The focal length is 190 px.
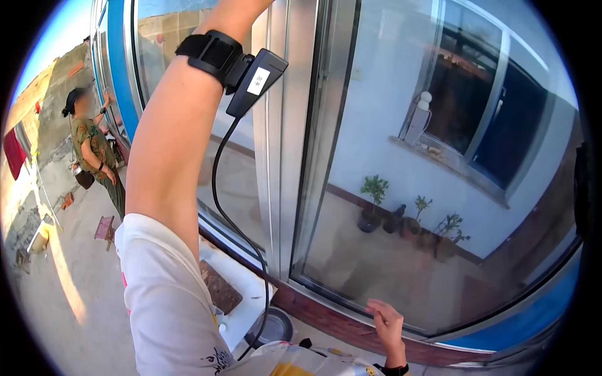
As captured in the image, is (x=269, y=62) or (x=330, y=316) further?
(x=330, y=316)

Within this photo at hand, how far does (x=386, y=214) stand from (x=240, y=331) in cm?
152.1

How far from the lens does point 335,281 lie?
124.5 cm

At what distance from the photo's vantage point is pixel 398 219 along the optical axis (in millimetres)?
1526

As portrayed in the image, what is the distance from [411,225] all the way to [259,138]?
65.28 inches

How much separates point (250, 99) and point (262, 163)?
7.16 inches

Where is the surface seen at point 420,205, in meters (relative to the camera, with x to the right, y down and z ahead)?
(1.070, 0.129, 1.394)

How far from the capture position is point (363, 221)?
164.1 cm

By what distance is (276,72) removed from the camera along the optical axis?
5.90 inches

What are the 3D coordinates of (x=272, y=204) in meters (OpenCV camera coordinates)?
(-0.047, 0.031, 0.404)

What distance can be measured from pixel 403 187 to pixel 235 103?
1.65m

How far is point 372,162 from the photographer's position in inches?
70.66

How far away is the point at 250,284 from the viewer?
0.70m

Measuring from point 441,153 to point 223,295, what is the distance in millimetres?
1693

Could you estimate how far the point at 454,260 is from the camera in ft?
4.54

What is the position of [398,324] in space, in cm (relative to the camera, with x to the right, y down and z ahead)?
(22.2, 29.1, 29.7)

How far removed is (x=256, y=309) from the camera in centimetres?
62.6

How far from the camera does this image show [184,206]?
0.15 meters

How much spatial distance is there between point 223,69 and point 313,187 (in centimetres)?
26.5
